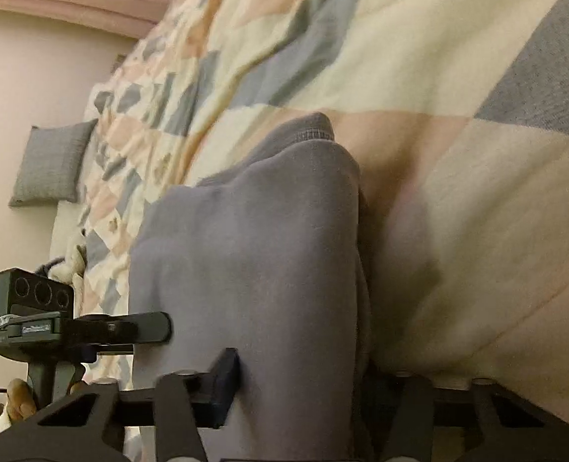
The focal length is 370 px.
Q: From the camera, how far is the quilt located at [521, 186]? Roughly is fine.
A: It's 83 millimeters away.
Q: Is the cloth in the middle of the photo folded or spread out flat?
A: Folded
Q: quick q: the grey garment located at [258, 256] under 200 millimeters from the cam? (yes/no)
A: Yes
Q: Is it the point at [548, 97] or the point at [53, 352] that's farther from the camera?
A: The point at [53, 352] is more distant.
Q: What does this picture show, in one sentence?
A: It shows a close view of a grey folded cloth on a patterned bed-like surface, with a black gripper at the edges of the frame.
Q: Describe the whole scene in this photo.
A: A folded piece of grey cloth lies on a patterned cover with cream, peach and grey patches. Black gripper parts show along the bottom and left edges. A grey cushion can be seen in the background at the upper left.
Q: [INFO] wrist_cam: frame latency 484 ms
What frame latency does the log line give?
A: 484 ms
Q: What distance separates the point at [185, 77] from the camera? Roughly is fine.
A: 522 millimeters from the camera.
